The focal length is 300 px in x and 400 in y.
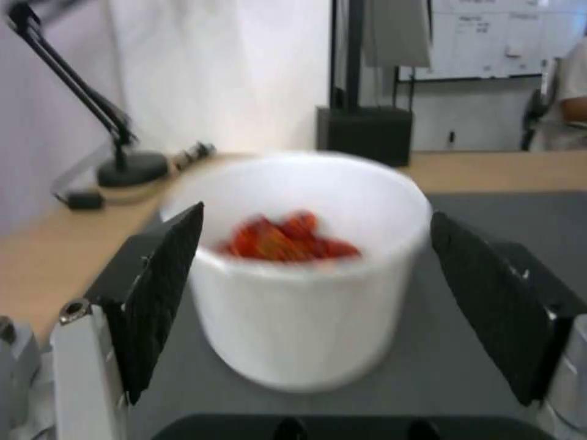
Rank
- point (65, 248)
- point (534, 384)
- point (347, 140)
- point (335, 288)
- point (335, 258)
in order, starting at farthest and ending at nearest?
point (347, 140) → point (65, 248) → point (335, 258) → point (335, 288) → point (534, 384)

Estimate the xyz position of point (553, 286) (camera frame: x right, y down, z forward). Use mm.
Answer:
(69, 13, 77)

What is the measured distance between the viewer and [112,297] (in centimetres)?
7.8

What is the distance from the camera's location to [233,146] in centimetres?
80.7

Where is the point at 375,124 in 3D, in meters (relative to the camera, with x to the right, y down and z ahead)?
(0.179, -0.158, 0.647)

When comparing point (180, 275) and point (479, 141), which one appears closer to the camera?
point (180, 275)

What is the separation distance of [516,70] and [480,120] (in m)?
0.42

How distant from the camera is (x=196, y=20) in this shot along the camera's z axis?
0.72 m

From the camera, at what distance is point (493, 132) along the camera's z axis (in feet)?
9.80

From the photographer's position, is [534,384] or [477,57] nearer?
[534,384]

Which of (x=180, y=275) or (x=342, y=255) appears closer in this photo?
(x=180, y=275)

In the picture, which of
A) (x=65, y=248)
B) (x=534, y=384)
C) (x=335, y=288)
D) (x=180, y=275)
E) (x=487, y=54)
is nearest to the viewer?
(x=534, y=384)

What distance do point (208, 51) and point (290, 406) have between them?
0.70 metres

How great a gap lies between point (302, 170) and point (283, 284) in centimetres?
20.9

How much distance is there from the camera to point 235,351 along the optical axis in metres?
0.24

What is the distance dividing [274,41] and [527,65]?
2.98 metres

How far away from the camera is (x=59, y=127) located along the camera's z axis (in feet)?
2.46

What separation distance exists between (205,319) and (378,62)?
199.0 centimetres

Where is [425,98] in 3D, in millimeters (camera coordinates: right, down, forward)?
(1301, -903, 2898)

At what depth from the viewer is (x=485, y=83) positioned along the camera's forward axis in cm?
285.8

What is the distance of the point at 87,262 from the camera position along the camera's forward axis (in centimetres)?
38.2

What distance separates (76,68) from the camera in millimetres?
706

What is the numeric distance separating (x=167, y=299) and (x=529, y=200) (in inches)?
24.83
